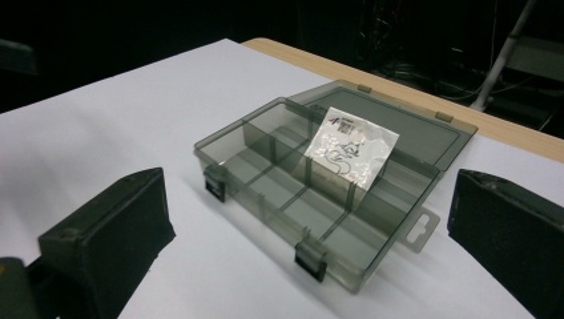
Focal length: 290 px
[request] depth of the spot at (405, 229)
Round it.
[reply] 22 cm.
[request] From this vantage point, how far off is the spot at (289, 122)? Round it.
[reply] 37 cm.
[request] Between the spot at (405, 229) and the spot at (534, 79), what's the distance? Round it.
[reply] 184 cm.
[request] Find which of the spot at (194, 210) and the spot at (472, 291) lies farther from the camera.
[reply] The spot at (194, 210).
